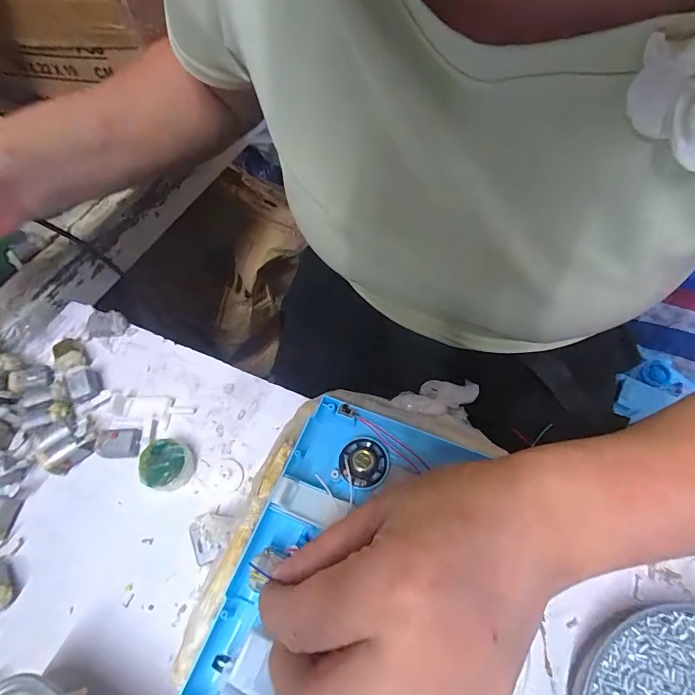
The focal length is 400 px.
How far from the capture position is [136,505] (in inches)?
10.36

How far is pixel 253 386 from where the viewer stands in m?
0.31

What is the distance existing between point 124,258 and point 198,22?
23.6 cm

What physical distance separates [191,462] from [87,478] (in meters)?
0.07

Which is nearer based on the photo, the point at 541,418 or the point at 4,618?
the point at 4,618

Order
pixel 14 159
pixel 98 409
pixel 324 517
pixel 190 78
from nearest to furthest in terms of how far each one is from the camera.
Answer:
pixel 324 517 → pixel 14 159 → pixel 98 409 → pixel 190 78

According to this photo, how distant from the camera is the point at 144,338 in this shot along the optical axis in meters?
0.34

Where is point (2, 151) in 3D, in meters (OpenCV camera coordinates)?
(-0.215, -0.122, 0.246)

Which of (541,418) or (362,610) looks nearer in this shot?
(362,610)

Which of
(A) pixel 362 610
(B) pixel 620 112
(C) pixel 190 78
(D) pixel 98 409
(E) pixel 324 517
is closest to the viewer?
(A) pixel 362 610

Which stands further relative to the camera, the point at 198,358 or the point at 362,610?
the point at 198,358

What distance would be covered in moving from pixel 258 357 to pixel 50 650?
0.65 meters

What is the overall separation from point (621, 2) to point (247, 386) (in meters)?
0.29

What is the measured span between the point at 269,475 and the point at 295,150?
7.58 inches

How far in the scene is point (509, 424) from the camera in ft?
1.14

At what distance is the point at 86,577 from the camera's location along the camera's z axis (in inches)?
9.59

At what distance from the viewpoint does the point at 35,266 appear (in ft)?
1.20

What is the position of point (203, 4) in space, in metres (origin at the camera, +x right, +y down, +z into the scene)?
(-0.089, -0.211, 0.244)

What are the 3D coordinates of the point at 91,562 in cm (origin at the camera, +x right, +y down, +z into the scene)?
(-16.0, 13.5, 24.8)

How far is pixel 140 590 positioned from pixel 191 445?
89mm

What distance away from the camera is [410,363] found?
37.6 centimetres

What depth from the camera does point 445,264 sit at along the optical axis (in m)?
0.24

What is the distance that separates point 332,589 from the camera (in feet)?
0.43
